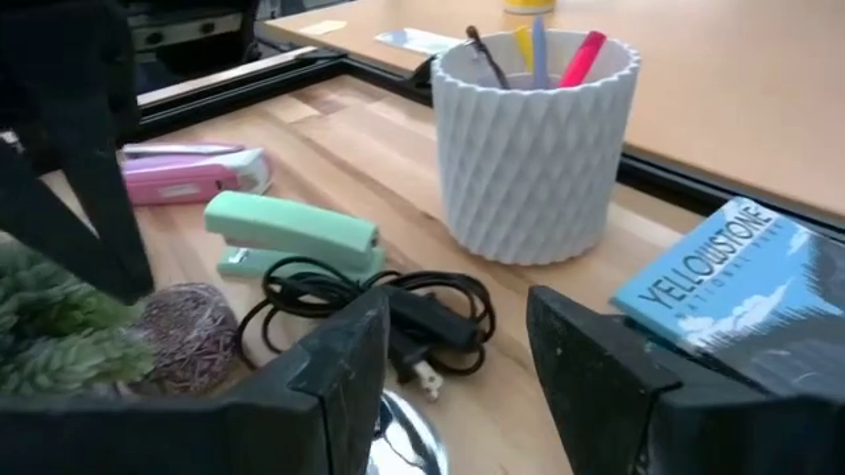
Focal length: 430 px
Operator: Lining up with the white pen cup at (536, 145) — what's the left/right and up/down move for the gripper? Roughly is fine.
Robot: right 48 mm; up 21 mm
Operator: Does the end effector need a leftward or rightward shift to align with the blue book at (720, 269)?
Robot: right
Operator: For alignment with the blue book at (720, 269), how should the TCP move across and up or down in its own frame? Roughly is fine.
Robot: right 149 mm; down 42 mm
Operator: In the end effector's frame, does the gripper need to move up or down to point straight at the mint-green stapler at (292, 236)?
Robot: down
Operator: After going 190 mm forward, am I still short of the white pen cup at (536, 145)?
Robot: no
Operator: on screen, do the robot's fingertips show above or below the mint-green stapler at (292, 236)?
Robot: below
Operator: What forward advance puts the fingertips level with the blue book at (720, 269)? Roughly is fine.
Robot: around 115 mm
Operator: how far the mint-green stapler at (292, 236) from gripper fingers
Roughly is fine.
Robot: around 187 mm
